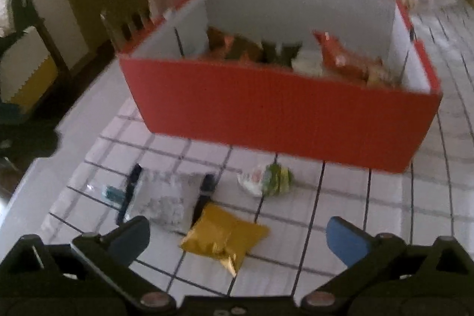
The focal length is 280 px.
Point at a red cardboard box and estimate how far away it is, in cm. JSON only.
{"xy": [283, 115], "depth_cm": 22.7}
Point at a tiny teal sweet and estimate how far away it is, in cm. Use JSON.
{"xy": [113, 193], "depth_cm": 24.5}
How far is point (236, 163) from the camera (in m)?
0.275
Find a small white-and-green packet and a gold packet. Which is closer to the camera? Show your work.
Small white-and-green packet: at (267, 179), depth ≈ 24.2 cm
Gold packet: at (224, 238), depth ≈ 20.4 cm
Depths: 20.4 < 24.2
Closer to the camera: gold packet
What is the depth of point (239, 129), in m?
0.262
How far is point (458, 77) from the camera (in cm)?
33.0
